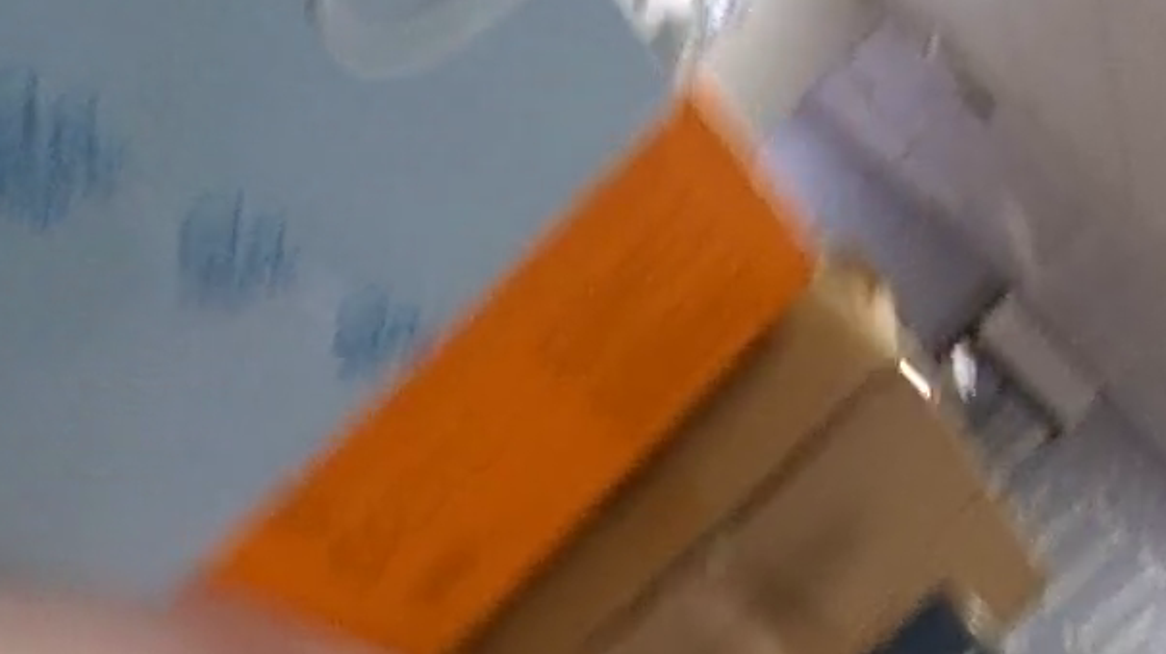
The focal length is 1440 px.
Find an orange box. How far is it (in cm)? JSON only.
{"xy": [666, 274], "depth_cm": 61.3}
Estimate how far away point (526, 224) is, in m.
0.488
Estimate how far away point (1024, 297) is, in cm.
596.3
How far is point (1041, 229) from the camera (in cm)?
572.7
